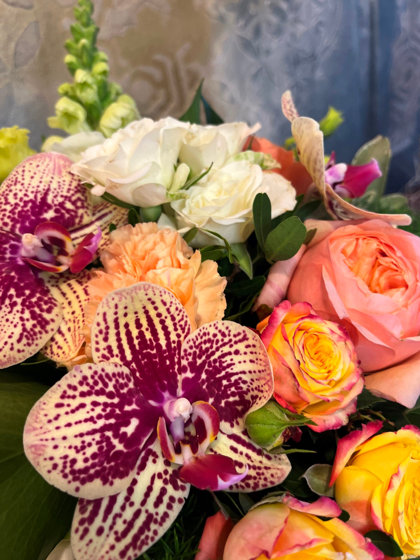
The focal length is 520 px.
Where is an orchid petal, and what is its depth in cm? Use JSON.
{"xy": [89, 430], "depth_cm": 16.6}
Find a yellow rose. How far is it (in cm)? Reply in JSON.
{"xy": [312, 364], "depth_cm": 19.2}
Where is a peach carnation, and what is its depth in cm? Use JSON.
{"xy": [158, 269], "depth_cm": 19.2}
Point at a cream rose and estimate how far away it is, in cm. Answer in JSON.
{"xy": [231, 201], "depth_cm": 21.8}
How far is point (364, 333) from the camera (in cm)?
20.2
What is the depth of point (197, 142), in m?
0.232
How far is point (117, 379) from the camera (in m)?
0.172
